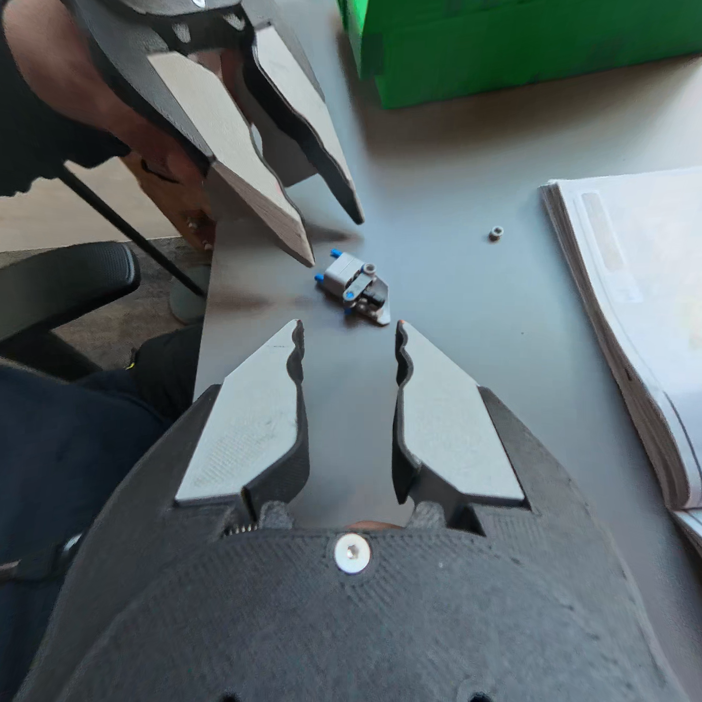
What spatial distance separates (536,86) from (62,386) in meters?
0.457

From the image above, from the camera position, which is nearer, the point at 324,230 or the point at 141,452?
the point at 324,230

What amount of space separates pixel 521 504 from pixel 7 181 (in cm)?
33.9

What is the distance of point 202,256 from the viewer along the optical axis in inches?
44.53

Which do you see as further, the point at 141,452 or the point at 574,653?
the point at 141,452

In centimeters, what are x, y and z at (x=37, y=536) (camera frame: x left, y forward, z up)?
(18.3, 17.2, -10.8)

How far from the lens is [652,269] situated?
170 mm

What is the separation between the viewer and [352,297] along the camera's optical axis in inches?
6.55

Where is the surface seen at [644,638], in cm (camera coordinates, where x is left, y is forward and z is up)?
(-4.4, 4.4, -4.3)

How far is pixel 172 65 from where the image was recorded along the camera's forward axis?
120 mm

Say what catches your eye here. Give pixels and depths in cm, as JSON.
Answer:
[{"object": "green box", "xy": [532, 45], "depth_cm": 20.5}]

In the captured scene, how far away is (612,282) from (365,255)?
14.4 cm

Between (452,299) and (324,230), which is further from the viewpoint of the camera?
(324,230)

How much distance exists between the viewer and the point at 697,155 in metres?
0.201

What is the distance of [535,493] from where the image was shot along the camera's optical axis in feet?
0.208

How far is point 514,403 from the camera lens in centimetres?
15.7

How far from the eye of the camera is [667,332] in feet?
0.508

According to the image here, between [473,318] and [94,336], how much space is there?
1.320m
